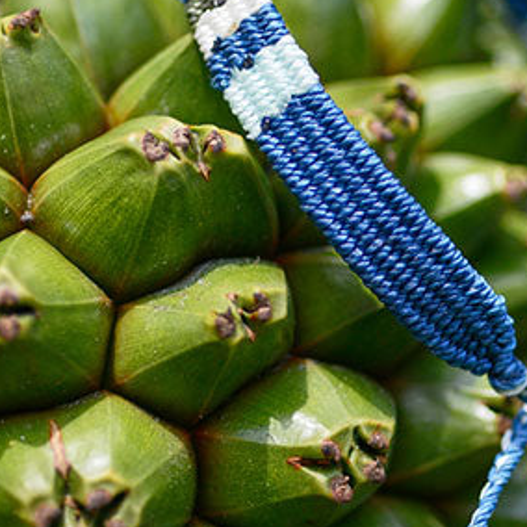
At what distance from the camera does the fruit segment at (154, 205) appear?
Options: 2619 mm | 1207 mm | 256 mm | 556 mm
256 mm
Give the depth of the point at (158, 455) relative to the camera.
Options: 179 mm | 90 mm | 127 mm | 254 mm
254 mm
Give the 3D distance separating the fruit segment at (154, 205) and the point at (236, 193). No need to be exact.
11 mm
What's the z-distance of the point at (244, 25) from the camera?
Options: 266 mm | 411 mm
266 mm
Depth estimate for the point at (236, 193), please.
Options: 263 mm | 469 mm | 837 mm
263 mm
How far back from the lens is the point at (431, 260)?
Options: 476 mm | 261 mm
261 mm
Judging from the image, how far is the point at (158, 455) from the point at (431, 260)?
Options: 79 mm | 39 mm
39 mm
